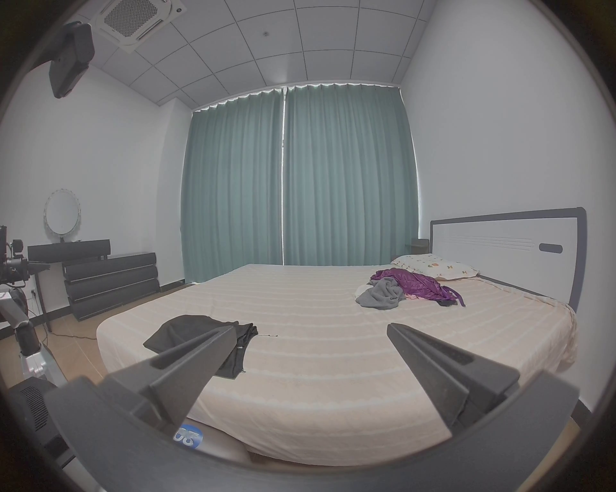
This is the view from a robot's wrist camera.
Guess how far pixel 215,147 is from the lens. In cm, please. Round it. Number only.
203
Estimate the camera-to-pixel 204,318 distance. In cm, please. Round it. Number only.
52
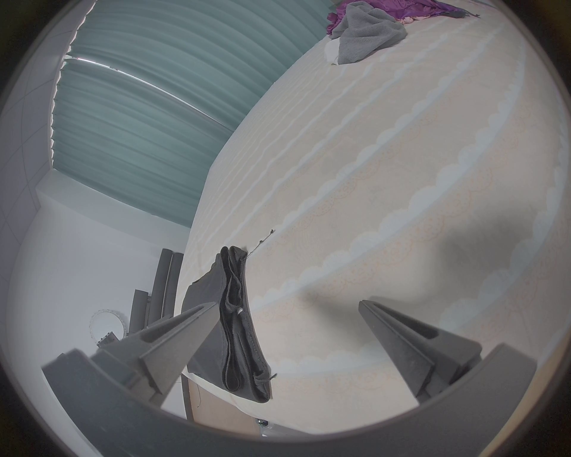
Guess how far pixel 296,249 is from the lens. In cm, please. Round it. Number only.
16
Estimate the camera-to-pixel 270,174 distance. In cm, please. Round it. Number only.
27
